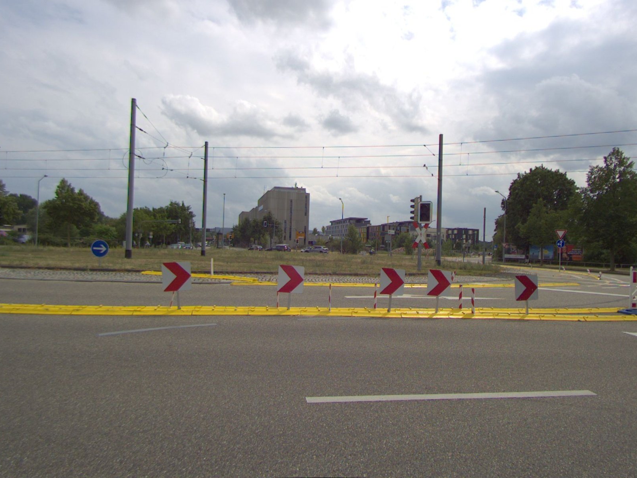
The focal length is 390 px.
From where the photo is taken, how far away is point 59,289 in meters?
9.88

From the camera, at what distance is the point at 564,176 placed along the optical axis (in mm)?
68855

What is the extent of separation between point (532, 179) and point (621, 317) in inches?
2564

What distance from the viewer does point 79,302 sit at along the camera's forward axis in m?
8.33

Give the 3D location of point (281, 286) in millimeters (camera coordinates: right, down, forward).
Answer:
(-708, 877, 7489)

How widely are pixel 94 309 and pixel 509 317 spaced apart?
8.24 metres

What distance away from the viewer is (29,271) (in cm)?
1340

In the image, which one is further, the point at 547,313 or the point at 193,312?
the point at 547,313

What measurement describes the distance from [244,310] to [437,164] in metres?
22.0

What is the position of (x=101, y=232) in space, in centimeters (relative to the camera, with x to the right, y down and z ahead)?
(-4279, -127, 7798)

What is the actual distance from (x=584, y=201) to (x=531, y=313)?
4321 cm

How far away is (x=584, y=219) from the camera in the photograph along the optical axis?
4289 cm

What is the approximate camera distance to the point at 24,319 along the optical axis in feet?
21.8

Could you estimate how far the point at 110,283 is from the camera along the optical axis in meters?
11.3

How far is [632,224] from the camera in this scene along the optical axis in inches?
1579

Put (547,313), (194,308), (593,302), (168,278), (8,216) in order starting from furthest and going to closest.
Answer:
(8,216), (593,302), (547,313), (194,308), (168,278)

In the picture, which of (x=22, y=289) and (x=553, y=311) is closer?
(x=553, y=311)

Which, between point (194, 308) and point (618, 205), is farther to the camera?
point (618, 205)

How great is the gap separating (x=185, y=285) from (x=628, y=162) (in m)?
52.5

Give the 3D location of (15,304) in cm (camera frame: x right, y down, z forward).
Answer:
(-600, 125, 785)

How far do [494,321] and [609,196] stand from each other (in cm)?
4710

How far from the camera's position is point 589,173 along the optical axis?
4611cm

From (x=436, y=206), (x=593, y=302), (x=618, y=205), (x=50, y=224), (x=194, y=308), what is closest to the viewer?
(x=194, y=308)
